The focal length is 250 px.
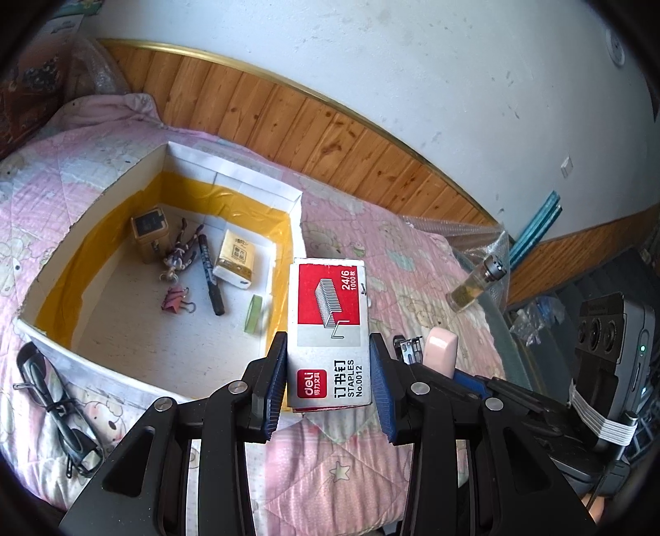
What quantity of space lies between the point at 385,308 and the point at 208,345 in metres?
0.34

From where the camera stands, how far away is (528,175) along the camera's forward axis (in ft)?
2.51

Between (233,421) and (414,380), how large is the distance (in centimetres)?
6.4

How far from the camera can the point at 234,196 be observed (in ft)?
1.16

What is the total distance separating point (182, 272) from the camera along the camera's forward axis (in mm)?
305

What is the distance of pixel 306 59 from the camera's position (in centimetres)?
47.1

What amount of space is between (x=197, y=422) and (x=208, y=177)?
1.133 feet

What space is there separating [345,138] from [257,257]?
1.534 ft

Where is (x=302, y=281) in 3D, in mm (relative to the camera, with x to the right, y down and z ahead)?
(-11, 4, 119)

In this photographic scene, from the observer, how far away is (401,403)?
0.07 m

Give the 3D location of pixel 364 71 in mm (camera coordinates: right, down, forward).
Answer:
(100, -529, 509)

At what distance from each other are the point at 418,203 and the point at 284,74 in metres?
0.61

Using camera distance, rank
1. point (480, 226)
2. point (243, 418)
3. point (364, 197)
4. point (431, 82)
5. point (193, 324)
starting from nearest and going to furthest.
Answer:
point (243, 418) < point (193, 324) < point (431, 82) < point (364, 197) < point (480, 226)

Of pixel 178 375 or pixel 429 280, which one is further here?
pixel 429 280

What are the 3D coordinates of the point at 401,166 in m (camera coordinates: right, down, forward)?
(0.235, -0.337, 0.730)

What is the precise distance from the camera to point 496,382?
0.479 ft

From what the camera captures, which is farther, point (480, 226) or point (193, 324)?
point (480, 226)

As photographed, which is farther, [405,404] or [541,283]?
[541,283]

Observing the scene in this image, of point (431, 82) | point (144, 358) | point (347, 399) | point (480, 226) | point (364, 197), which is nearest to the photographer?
point (347, 399)

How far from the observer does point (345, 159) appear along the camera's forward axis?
70.1 centimetres

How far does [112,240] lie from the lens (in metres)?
0.22

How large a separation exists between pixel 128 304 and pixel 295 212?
10.06 inches

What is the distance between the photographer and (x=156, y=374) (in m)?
0.21
